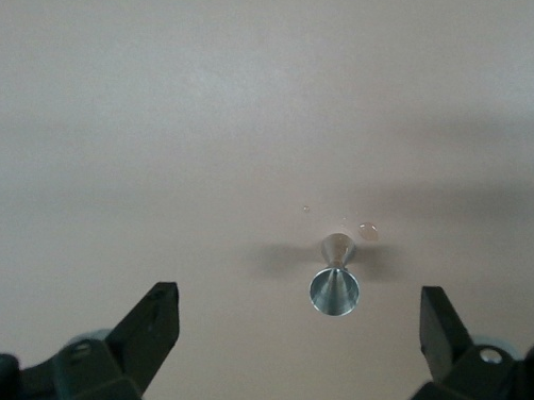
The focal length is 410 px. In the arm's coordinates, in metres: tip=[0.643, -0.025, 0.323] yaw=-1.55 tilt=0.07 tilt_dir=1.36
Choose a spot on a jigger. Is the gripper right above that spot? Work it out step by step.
Jigger: at (333, 285)
Going straight down, the gripper lands at: (336, 181)
Offset right in the picture ≈ 0.000 m
Offset up in the picture ≈ -0.088 m
Picture right, in the arm's axes = (cos(yaw), sin(yaw)) = (cos(-1.55), sin(-1.55)) = (0.021, -1.000)
Picture up, in the arm's axes = (-sin(yaw), cos(yaw)) = (1.000, 0.021)
Move = offset right · picture right + offset up · picture up = 0.000 · (0.021, -1.000) + (-0.088) · (1.000, 0.021) = (-0.088, -0.002) m
Goal = tip + move = (0.643, -0.025) + (-0.088, -0.002) = (0.555, -0.027) m
Distance to move = √((-0.088)² + (-0.002)²) = 0.088 m
Lined up (within 0.02 m)? 0.088 ≥ 0.02, so no
